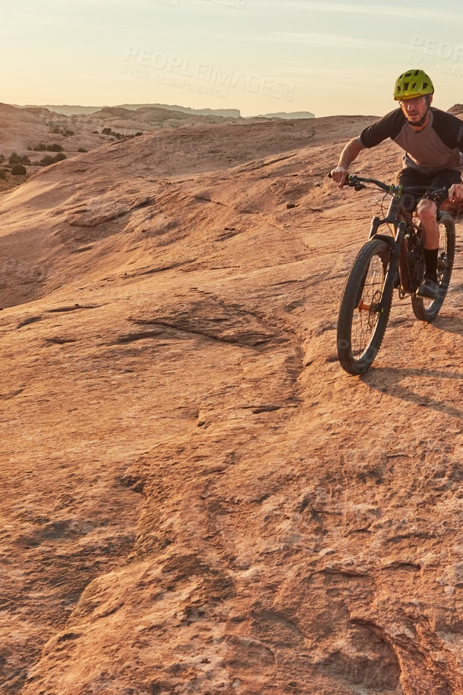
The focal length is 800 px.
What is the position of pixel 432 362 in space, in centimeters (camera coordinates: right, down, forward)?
(156, 11, 613)

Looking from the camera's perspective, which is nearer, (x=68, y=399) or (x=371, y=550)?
(x=371, y=550)

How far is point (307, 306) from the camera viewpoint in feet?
26.6

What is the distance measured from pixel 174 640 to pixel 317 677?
61cm

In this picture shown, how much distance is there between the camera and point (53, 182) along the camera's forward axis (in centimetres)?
1960

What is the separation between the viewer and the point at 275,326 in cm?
770

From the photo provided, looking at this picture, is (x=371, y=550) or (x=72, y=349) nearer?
(x=371, y=550)

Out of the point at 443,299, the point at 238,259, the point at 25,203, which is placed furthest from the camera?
the point at 25,203

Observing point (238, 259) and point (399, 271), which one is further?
point (238, 259)

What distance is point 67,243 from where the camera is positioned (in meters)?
15.3

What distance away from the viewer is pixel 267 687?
126 inches

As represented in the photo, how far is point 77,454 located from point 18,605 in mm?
1546

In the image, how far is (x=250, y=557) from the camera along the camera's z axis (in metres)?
3.99

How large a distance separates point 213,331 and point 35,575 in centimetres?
404

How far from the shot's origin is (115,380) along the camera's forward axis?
679 centimetres

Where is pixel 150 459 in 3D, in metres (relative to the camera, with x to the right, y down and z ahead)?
(-0.49, 0.69, 5.03)

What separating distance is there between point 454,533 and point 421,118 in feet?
11.2

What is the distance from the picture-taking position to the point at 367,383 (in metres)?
5.91

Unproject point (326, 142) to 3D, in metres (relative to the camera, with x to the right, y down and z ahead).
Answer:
(2.43, -5.27, 20.07)

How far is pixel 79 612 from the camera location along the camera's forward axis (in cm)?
376

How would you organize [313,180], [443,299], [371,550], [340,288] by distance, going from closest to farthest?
[371,550]
[443,299]
[340,288]
[313,180]

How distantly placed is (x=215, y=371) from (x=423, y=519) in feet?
9.79

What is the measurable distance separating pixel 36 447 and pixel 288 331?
2.84 meters
